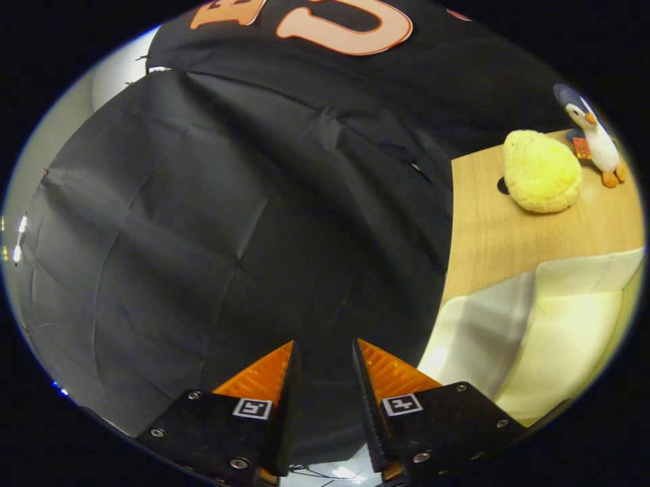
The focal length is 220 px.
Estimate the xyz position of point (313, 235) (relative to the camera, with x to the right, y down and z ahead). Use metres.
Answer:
(-0.036, -0.031, 0.710)

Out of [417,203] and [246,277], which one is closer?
[246,277]

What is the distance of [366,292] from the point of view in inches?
30.43

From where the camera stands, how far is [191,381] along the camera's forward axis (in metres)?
0.447

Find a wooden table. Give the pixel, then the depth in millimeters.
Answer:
[489,229], 375 millimeters

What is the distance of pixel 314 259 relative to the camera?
2.293ft

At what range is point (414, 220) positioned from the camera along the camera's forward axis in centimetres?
86.1

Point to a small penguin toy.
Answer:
(595, 138)

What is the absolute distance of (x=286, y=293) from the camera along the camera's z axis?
2.101 feet

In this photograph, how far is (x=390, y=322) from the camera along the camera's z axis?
806mm

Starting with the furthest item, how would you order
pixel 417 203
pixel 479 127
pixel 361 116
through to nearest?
1. pixel 417 203
2. pixel 361 116
3. pixel 479 127

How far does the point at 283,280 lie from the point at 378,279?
1.202 feet

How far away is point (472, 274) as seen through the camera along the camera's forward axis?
37.5 cm

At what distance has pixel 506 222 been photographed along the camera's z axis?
1.114 ft

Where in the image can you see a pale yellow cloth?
(558, 324)

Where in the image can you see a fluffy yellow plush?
[541, 173]

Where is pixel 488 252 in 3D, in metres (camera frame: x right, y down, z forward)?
(0.328, 0.017, 0.359)

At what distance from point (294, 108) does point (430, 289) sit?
40.33 inches

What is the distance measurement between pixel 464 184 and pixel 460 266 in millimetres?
258

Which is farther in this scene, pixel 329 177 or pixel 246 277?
pixel 329 177

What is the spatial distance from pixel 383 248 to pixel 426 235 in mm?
215
